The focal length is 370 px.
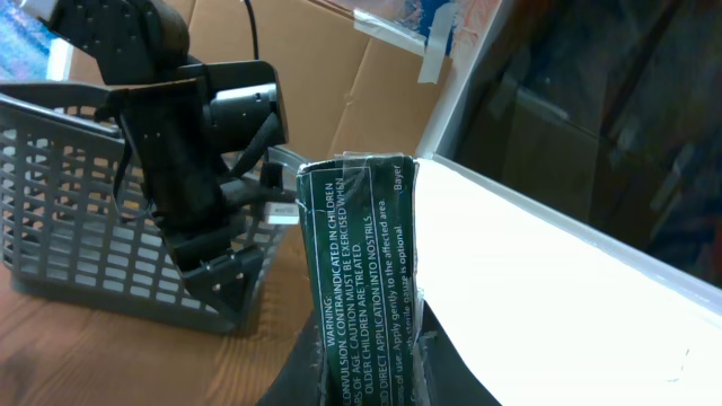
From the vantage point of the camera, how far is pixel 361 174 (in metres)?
0.069

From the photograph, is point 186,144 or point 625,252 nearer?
point 186,144

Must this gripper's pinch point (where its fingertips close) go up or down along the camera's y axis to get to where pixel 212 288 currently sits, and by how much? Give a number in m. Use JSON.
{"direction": "down", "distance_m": 0.037}

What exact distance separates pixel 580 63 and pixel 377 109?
0.575m

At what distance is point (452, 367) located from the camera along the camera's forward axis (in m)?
0.062

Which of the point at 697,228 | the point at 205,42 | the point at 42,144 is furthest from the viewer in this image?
the point at 697,228

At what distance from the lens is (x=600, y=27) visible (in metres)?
0.961

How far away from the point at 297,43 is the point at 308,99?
0.127 m

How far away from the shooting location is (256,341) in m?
0.605

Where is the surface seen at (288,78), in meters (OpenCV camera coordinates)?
(-0.161, -0.285, 0.847)

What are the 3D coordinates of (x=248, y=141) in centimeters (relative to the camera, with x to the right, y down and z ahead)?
(-8.6, -4.7, 28.9)

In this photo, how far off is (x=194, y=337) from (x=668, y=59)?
134.1 cm

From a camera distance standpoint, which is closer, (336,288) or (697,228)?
(336,288)

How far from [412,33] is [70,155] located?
745 millimetres

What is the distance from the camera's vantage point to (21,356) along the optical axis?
432 millimetres

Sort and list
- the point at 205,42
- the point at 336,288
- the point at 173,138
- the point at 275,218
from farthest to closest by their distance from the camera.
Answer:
the point at 205,42 → the point at 275,218 → the point at 173,138 → the point at 336,288

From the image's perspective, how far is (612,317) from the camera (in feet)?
1.287

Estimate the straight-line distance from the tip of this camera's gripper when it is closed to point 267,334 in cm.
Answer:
59.4

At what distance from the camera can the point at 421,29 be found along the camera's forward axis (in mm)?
889

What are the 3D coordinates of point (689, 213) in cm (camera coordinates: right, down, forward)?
(106.5, 4.0, 116.1)

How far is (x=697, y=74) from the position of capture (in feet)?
3.367

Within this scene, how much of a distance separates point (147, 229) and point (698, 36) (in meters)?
1.393

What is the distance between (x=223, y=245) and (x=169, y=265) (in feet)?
0.863

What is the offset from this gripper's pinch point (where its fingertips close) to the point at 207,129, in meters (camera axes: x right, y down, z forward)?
(-0.115, -0.090, 0.183)

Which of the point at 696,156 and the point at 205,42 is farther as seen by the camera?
the point at 696,156

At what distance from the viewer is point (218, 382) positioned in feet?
1.639

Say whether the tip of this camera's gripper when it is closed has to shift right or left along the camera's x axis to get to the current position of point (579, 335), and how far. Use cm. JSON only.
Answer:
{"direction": "right", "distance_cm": 25.6}
